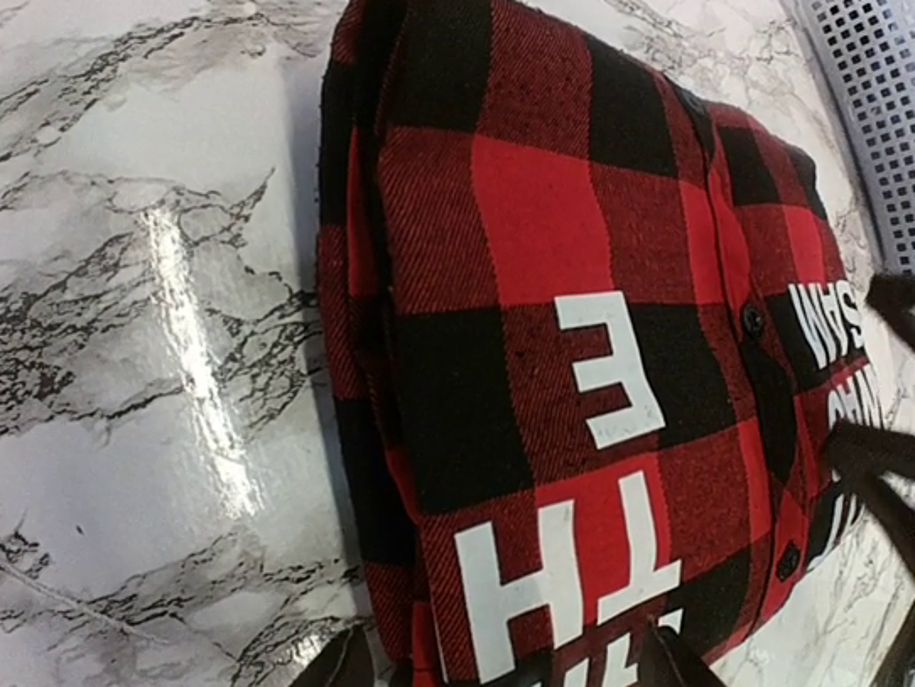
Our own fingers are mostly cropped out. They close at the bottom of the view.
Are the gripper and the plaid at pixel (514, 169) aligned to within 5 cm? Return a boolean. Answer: false
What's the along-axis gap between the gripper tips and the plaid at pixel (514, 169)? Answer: 6.9 cm
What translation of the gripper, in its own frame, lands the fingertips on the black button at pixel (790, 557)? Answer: 10.2 cm right, 5.0 cm down, 7.0 cm forward
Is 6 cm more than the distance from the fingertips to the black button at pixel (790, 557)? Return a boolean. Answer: false
